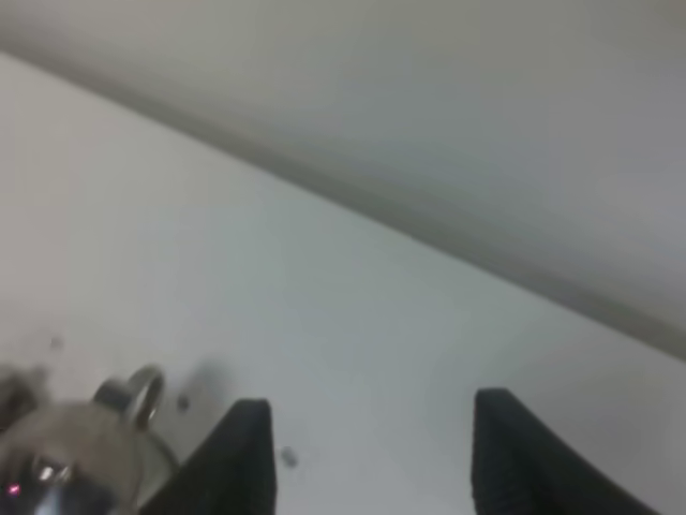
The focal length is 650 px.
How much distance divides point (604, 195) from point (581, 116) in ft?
0.223

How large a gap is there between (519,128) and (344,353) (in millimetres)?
190

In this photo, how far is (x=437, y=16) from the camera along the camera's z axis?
39.6 cm

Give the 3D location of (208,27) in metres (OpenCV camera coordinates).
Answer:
(-0.102, -0.172, 0.490)

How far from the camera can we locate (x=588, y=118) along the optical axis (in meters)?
0.404

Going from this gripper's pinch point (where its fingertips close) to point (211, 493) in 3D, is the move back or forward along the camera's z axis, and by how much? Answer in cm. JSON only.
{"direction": "back", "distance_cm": 2.9}

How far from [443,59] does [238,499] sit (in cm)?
36.0

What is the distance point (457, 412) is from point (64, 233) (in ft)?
1.004

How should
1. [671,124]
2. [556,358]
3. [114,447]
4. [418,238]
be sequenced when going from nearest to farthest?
1. [114,447]
2. [671,124]
3. [556,358]
4. [418,238]

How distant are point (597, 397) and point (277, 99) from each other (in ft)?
1.063

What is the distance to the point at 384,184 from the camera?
0.534m

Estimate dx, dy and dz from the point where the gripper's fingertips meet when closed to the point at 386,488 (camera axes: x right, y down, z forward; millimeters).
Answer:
(23, 113, 287)

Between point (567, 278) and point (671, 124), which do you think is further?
point (567, 278)

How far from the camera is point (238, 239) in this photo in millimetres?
488

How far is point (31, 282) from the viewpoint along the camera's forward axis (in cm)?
45.6

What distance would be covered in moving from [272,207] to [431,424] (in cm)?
20.1

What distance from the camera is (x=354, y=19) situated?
42.4 cm

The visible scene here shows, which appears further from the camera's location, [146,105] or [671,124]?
[146,105]

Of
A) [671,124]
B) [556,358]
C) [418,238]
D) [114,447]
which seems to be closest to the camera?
[114,447]

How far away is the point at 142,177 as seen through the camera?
510mm

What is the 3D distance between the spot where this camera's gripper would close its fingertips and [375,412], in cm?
31.9

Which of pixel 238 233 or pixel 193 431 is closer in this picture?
pixel 193 431

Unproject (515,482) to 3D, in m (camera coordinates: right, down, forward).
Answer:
(0.028, 0.037, 0.108)

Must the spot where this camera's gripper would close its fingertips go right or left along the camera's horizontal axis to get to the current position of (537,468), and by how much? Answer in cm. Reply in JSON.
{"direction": "right", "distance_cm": 2.6}

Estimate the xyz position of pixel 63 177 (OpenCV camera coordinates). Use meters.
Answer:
(-0.215, -0.062, 0.503)

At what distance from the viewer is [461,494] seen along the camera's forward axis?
0.413 meters

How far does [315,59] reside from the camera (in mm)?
465
